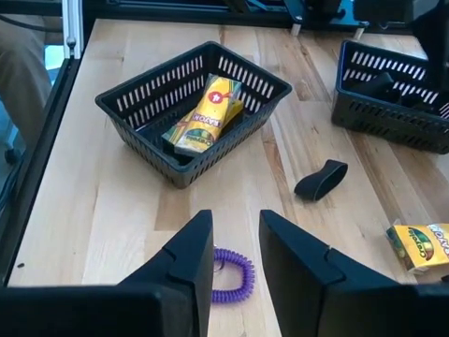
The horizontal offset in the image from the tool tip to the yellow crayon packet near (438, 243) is 17.3 cm right.
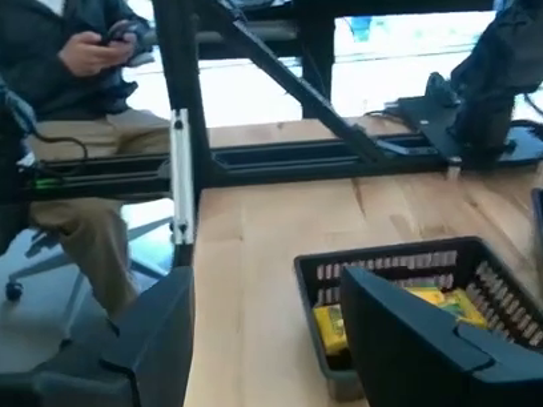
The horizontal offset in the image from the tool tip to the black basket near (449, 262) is 16.5 cm right.
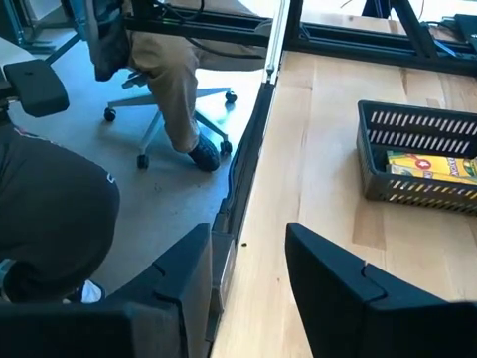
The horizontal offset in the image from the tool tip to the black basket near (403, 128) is 19.1 cm right.
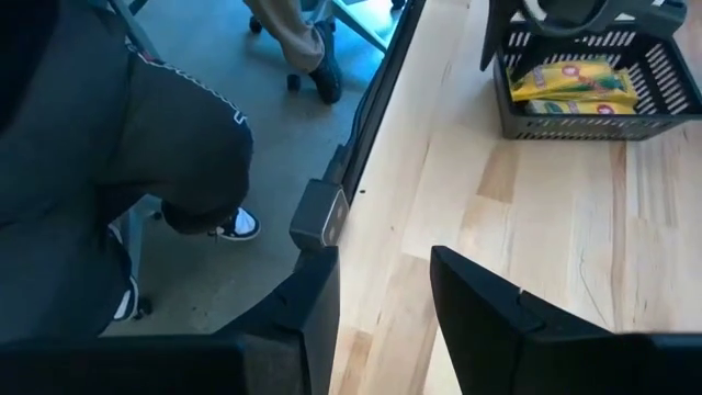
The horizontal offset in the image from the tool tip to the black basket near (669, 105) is 25.7 cm right.
